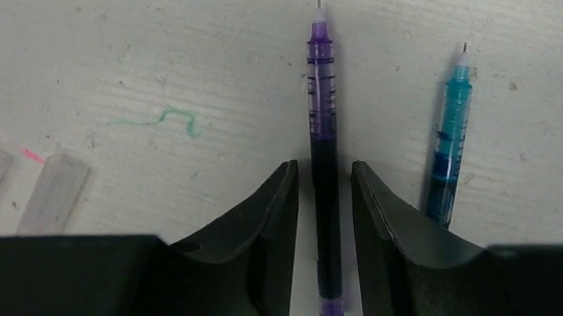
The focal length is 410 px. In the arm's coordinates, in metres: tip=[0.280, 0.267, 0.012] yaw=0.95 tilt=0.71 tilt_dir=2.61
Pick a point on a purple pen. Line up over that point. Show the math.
Purple pen: at (321, 46)
Spot straight below the gripper: (323, 156)
Gap right in the picture ≈ 0.000 m
Gap up in the picture ≈ 0.040 m
Picture right, in the arm's axes = (cos(yaw), sin(yaw)) = (cos(0.95), sin(0.95)) = (0.582, 0.813)
Picture up, in the arm's axes = (-sin(yaw), cos(yaw)) = (-0.813, 0.582)
Move = gap right * picture right + gap up * picture up = 0.000 * (0.582, 0.813) + 0.040 * (-0.813, 0.582) = (-0.033, 0.023) m
Goal = tip + move = (0.280, 0.267) + (-0.033, 0.023) = (0.247, 0.290) m
Length of the move = sqrt((-0.033)^2 + 0.023^2) = 0.040 m
Already lined up (within 0.02 m)? 0.040 >= 0.02, so no
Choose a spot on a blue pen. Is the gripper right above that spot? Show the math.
Blue pen: at (448, 158)
Spot straight below the gripper: (323, 156)
Gap right in the picture ≈ 0.043 m
Gap up in the picture ≈ 0.001 m
Picture right, in the arm's axes = (cos(yaw), sin(yaw)) = (cos(0.95), sin(0.95)) = (0.582, 0.813)
Picture up, in the arm's axes = (-sin(yaw), cos(yaw)) = (-0.813, 0.582)
Move = gap right * picture right + gap up * picture up = 0.043 * (0.582, 0.813) + 0.001 * (-0.813, 0.582) = (0.024, 0.036) m
Goal = tip + move = (0.280, 0.267) + (0.024, 0.036) = (0.304, 0.303) m
Length of the move = sqrt(0.024^2 + 0.036^2) = 0.043 m
Lined up (within 0.02 m)? 0.043 >= 0.02, so no
